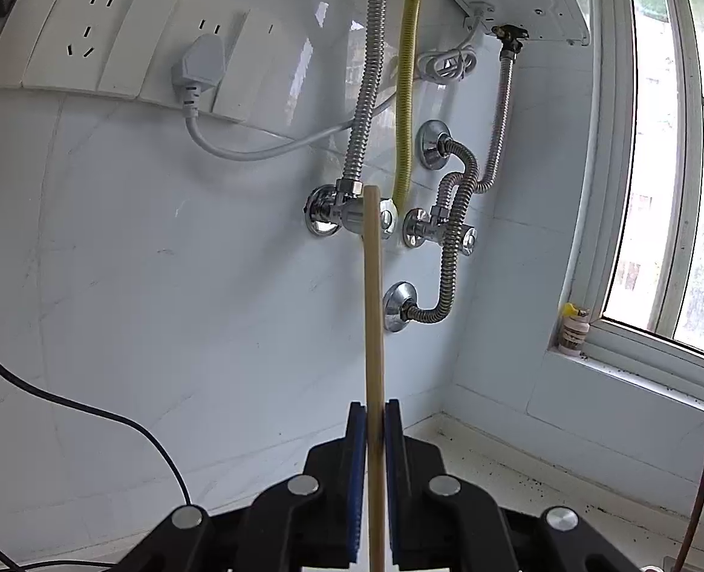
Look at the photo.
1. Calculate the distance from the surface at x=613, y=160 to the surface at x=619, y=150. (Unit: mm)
Around 23 millimeters.
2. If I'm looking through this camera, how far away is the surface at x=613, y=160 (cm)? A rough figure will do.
50 centimeters.
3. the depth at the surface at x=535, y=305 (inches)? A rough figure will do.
I'd say 21 inches.
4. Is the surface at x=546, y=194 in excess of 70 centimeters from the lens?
no
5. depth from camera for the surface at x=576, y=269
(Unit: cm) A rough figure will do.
About 55 centimeters from the camera.
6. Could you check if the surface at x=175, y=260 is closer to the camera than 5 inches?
no
